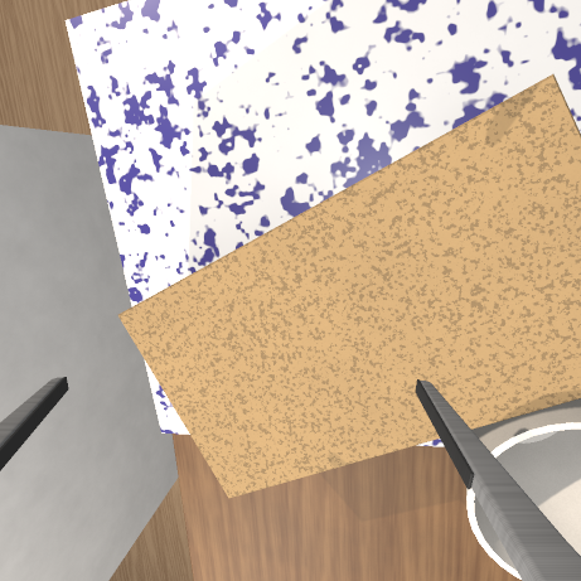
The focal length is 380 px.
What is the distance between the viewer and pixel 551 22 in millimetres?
183

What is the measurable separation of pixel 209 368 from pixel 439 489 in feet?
0.627

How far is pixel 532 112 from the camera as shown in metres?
0.133

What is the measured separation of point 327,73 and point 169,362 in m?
0.182

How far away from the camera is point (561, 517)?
205 mm

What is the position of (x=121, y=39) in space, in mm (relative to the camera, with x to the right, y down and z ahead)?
(-107, -159, 233)

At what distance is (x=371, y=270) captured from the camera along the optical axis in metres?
0.163

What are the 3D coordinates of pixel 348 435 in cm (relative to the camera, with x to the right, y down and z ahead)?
(2.8, 6.9, 18.9)

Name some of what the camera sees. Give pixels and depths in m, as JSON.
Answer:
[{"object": "box", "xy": [401, 299], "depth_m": 0.163}, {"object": "cup", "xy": [571, 483], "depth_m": 0.215}]

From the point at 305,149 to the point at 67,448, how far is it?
685 millimetres

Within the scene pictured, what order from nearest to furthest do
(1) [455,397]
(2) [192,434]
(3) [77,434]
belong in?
(1) [455,397], (2) [192,434], (3) [77,434]

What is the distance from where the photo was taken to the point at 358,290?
0.166m

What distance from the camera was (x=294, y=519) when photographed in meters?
0.315

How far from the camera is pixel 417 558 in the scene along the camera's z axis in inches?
11.72

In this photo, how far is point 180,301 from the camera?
0.621 feet

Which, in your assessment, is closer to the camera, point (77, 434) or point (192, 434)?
point (192, 434)

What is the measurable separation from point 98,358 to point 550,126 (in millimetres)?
772

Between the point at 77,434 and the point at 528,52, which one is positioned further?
the point at 77,434
